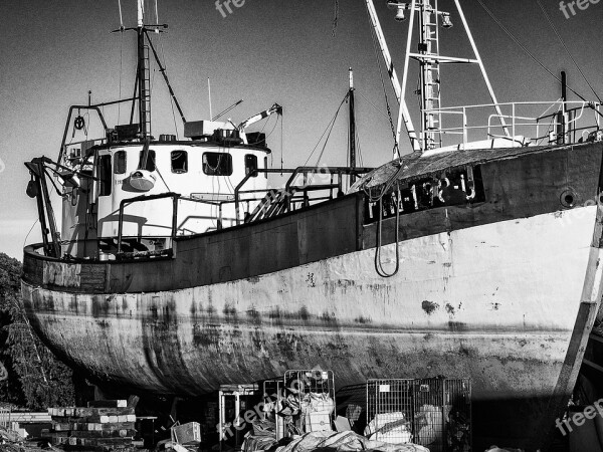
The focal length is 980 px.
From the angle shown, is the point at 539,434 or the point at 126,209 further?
the point at 126,209

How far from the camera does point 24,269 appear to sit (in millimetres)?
26111

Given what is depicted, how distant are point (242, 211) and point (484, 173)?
409 inches

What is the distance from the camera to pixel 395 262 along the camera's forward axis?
15.6 meters

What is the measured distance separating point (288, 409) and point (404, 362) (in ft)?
6.68

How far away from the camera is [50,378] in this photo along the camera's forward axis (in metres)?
49.9

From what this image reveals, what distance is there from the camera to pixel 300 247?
1694cm

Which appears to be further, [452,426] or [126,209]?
[126,209]

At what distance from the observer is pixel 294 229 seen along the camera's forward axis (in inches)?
672

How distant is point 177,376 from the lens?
66.6ft

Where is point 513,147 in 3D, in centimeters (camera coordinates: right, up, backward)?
(359, 134, -1672)

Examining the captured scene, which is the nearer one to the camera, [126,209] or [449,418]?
[449,418]

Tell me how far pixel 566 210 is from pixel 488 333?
7.14 ft

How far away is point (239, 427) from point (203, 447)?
62.2 inches

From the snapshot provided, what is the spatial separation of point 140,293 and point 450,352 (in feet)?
25.7

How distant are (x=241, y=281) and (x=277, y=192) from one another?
138 inches

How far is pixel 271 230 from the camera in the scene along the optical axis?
57.5 ft

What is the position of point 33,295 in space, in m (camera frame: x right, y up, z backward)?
(-6.73, -1.75, -24.69)

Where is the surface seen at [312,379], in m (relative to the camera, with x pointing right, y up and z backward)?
(0.18, -2.55, -16.34)

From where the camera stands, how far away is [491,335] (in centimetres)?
1486

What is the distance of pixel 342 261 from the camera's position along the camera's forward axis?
53.4 ft
